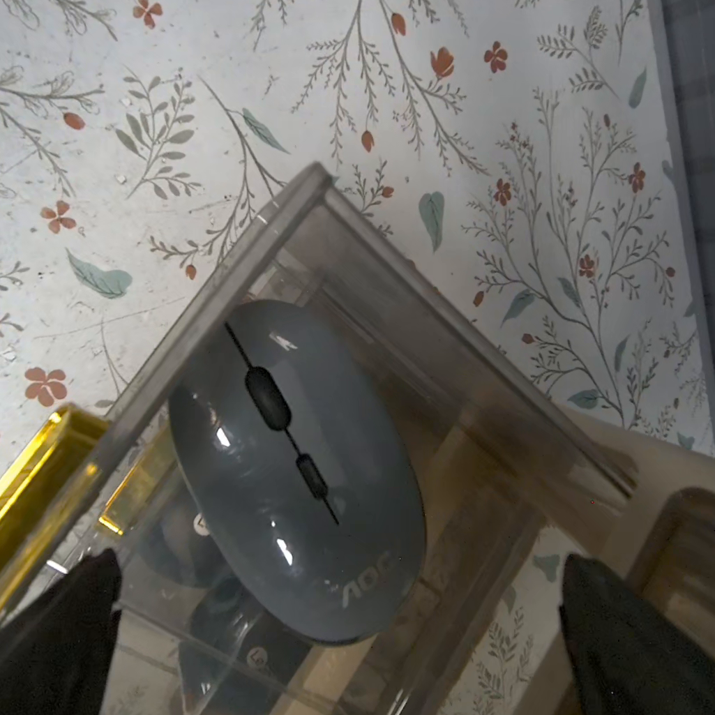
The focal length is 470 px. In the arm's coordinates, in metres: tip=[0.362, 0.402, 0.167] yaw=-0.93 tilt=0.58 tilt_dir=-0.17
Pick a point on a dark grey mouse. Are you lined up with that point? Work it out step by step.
Dark grey mouse: at (289, 445)
Where the gripper would land: (270, 476)
Gap right in the picture ≈ 0.007 m
Gap up in the picture ≈ 0.009 m
Picture right, in the arm's axes = (cos(yaw), sin(yaw)) = (cos(-0.93), sin(-0.93)) = (0.598, -0.802)
Picture up, in the arm's axes = (-sin(yaw), cos(yaw)) = (0.802, 0.598)
Move = gap right · picture right + gap up · picture up = 0.007 · (0.598, -0.802) + 0.009 · (0.802, 0.598) = (0.011, 0.000) m
Goal = tip + move = (0.362, 0.402) + (0.011, 0.000) = (0.373, 0.402) m
Length of the move = √(0.011² + 0.000²) = 0.011 m
Lined up (within 0.02 m)? 0.011 < 0.02, so yes
